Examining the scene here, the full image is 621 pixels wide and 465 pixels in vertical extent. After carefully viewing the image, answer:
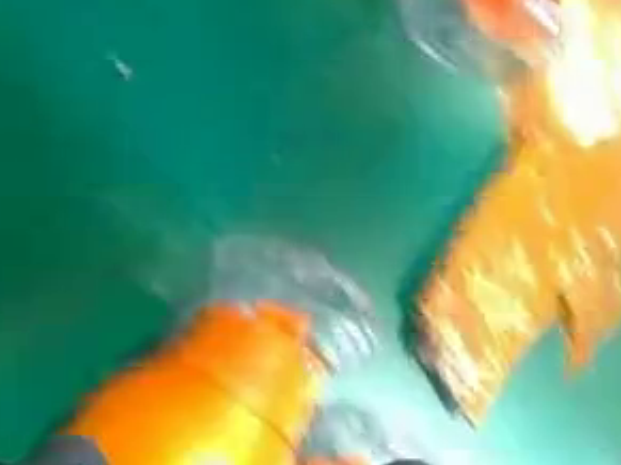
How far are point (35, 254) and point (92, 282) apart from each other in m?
0.03

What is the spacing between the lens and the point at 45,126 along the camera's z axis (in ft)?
0.84

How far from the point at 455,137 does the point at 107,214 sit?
205 mm

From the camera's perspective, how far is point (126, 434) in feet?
0.84

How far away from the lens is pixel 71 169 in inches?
10.60

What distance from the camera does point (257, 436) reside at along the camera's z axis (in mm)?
282

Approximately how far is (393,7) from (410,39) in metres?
0.02

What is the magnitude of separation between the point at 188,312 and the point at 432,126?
0.15m

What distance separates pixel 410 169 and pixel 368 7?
8.5cm

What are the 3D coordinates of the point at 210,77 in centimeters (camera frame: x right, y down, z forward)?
(-3.4, -5.1, 30.4)

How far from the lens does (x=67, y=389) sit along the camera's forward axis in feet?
0.96

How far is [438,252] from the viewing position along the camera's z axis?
0.46 meters

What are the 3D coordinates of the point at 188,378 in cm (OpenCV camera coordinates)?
(-3.7, 4.4, 27.6)

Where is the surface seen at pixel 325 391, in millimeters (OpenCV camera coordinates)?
(6, 72, 415)

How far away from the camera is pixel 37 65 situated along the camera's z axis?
25.0 cm

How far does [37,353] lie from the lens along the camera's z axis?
0.914ft

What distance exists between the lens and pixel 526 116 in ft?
1.57

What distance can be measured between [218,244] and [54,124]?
88mm
